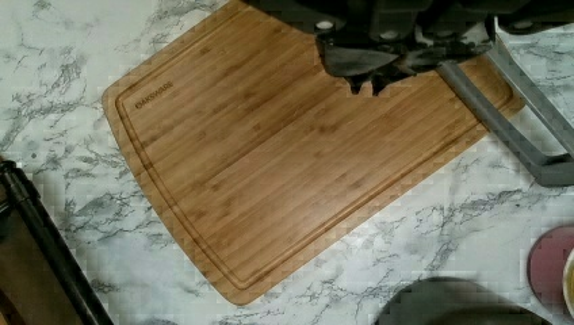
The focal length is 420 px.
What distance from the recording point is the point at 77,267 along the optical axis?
0.41 meters

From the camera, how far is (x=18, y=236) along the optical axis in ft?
1.42

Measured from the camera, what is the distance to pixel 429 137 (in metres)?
0.46

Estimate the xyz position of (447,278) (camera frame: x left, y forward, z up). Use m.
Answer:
(-0.168, 0.458, -0.131)

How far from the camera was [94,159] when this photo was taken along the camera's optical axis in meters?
0.50

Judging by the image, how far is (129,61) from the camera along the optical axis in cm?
51.1

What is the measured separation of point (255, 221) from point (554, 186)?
30.7cm

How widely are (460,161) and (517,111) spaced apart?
7.8 cm

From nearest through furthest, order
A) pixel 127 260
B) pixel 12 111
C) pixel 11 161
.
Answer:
1. pixel 11 161
2. pixel 127 260
3. pixel 12 111

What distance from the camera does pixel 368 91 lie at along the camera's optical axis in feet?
1.53

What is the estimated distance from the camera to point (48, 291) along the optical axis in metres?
0.42

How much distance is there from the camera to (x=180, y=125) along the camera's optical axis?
0.48 m

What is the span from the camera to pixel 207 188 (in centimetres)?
46.7

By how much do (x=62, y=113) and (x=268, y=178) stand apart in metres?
0.27

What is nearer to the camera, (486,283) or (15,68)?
(486,283)

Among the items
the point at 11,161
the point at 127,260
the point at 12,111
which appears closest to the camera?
the point at 11,161

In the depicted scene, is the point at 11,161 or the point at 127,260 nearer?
the point at 11,161

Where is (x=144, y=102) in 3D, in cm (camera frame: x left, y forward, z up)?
(17.2, 48.4, 6.5)

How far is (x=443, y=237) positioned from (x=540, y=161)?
12.5cm

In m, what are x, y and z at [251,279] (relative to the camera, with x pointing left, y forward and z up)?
(0.046, 0.457, -0.133)

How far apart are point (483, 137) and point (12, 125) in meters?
0.56

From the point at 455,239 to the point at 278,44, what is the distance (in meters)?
0.29
